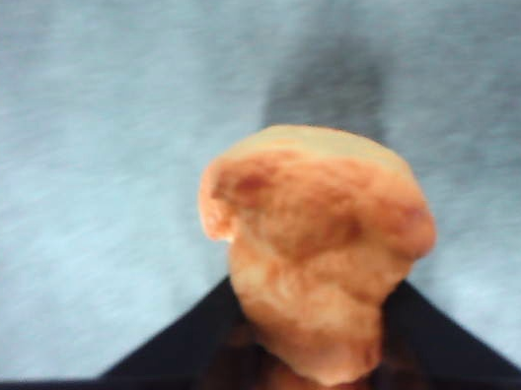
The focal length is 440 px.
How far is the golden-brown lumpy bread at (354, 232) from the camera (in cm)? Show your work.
True span ≈ 4.0 cm
Endpoints: (235, 290), (424, 199)
Apparent span = sqrt((424 - 235)^2 + (290 - 199)^2) = 210 px
Depth = focal length * true span / apparent span = 440 * 4.0 / 210 = 8.4 cm
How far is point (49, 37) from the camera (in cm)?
13.4
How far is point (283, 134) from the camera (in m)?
0.097
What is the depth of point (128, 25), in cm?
12.7
